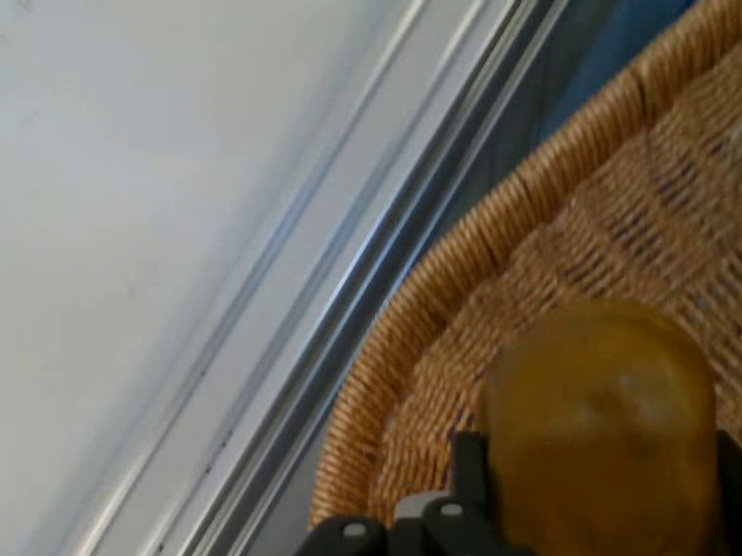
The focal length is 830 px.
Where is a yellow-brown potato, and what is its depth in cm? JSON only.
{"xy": [596, 410], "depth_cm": 15.8}
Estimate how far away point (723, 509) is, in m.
0.161
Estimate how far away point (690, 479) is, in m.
0.156
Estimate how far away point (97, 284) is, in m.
0.401
